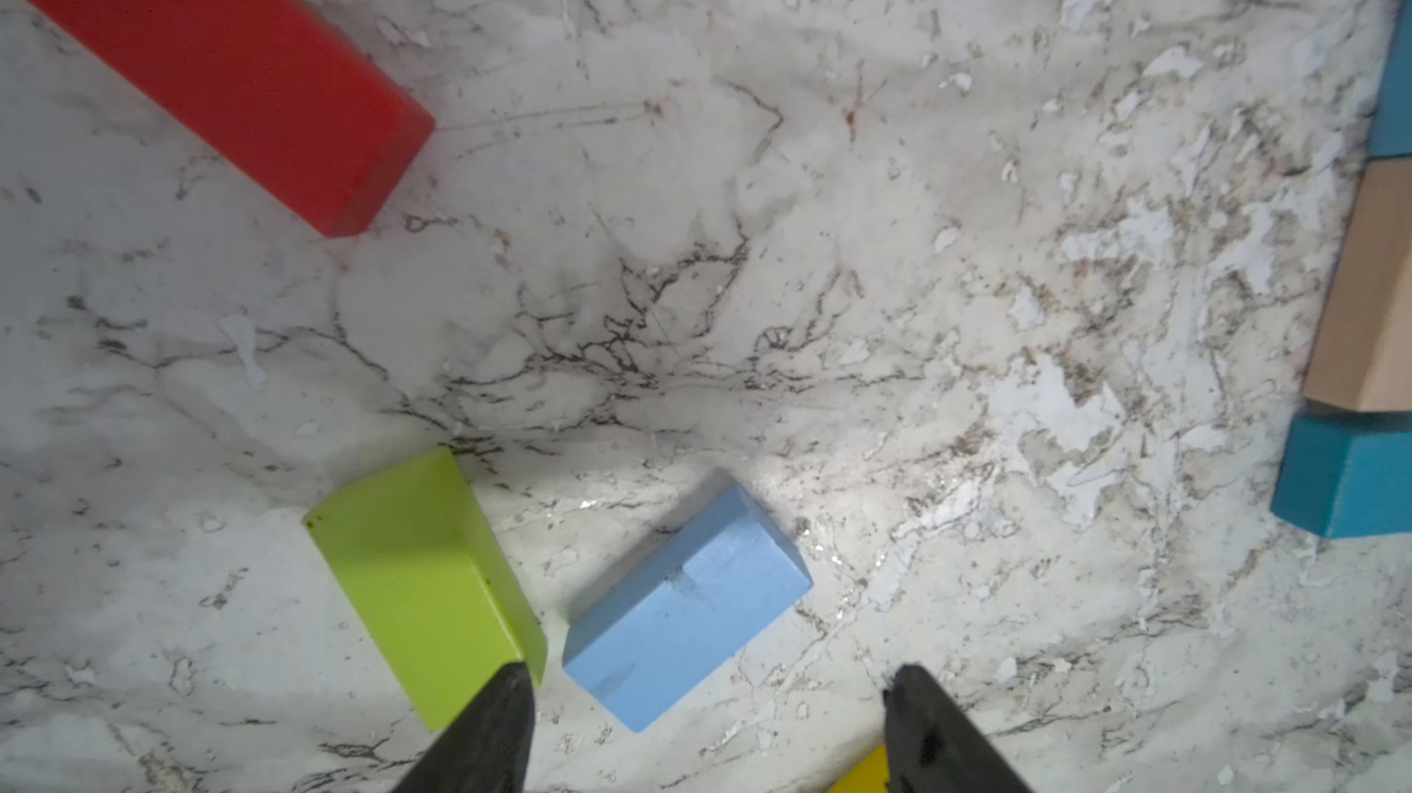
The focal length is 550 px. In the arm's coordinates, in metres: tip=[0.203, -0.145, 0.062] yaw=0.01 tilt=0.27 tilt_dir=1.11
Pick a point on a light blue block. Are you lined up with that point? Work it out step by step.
Light blue block: at (723, 578)
Where the gripper would land: (685, 554)
Error right in the image ≈ 0.009 m
Error up in the image ≈ -0.005 m
Image right, in the arm's axes = (cos(yaw), sin(yaw)) = (cos(0.01), sin(0.01)) = (1.000, 0.010)
Image up, in the arm's axes = (-sin(yaw), cos(yaw)) = (-0.010, 1.000)
Move = error right · image right + error up · image up = 0.009 · (1.000, 0.010) + (-0.005) · (-0.010, 1.000) = (0.009, -0.005) m
New position = tip + move = (0.203, -0.145) + (0.009, -0.005) = (0.212, -0.150) m
Distance to move = √(0.009² + (-0.005)²) = 0.010 m
Lined up (within 0.02 m)? 0.010 < 0.02, so yes
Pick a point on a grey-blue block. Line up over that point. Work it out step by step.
Grey-blue block: at (1334, 489)
Where the gripper would land: (685, 554)
Error right in the image ≈ 0.178 m
Error up in the image ≈ 0.007 m
Image right, in the arm's axes = (cos(yaw), sin(yaw)) = (cos(0.01), sin(0.01)) = (1.000, 0.010)
Image up, in the arm's axes = (-sin(yaw), cos(yaw)) = (-0.010, 1.000)
Move = error right · image right + error up · image up = 0.178 · (1.000, 0.010) + 0.007 · (-0.010, 1.000) = (0.178, 0.009) m
New position = tip + move = (0.203, -0.145) + (0.178, 0.009) = (0.381, -0.136) m
Distance to move = √(0.178² + 0.009²) = 0.178 m
Lined up before moving (within 0.02 m)? 0.178 ≥ 0.02, so no
